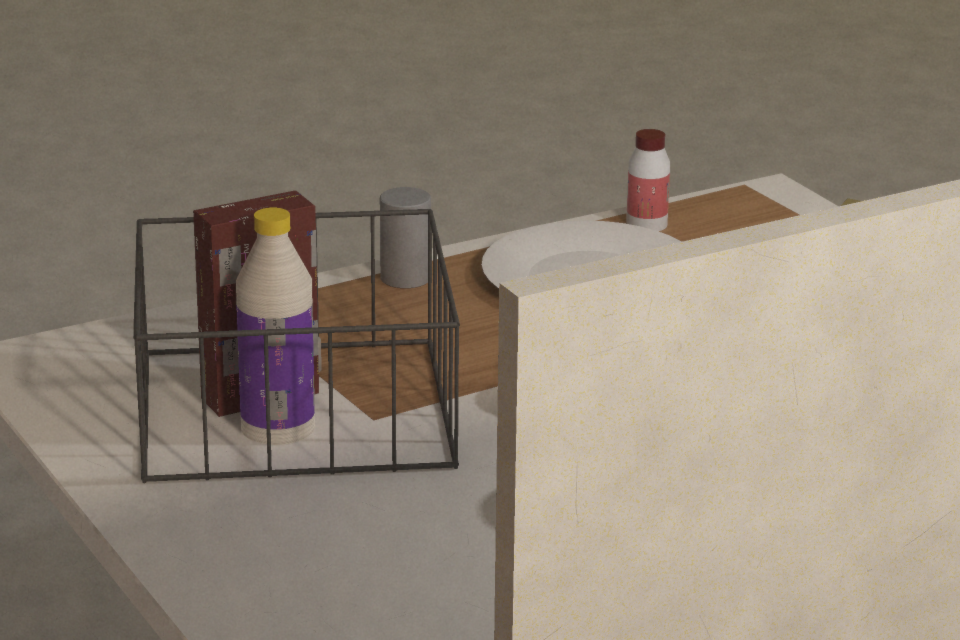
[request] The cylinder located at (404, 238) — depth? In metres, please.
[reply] 2.43 m
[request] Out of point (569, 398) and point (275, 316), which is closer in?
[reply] point (569, 398)
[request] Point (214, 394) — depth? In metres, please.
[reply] 2.20 m
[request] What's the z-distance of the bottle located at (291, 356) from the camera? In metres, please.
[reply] 2.13 m
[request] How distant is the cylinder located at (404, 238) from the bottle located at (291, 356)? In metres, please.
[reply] 0.33 m
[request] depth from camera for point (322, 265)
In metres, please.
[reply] 4.05 m
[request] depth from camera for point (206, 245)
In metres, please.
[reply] 2.14 m
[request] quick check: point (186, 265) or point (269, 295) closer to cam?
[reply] point (269, 295)
